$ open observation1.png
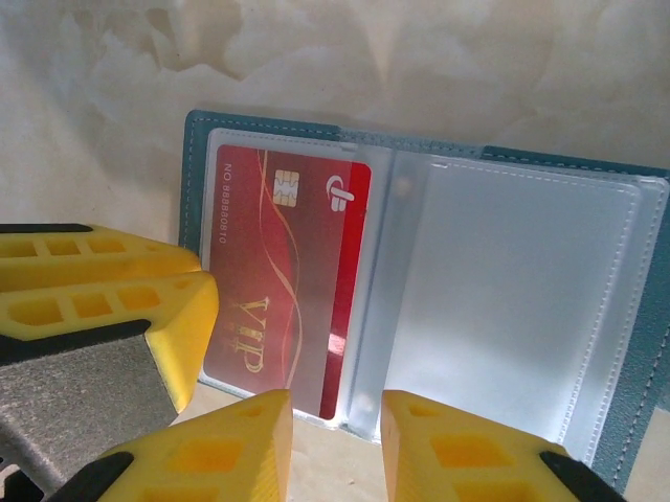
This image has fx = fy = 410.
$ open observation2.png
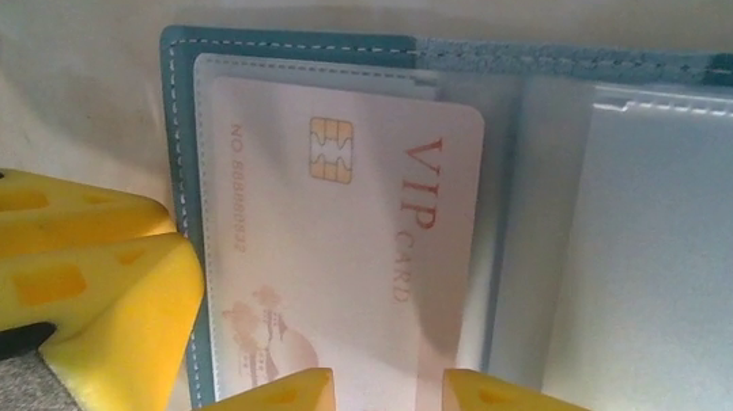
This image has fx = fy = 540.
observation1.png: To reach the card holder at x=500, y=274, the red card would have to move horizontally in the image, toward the right.
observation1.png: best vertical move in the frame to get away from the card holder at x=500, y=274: down
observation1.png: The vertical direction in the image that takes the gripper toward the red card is up.
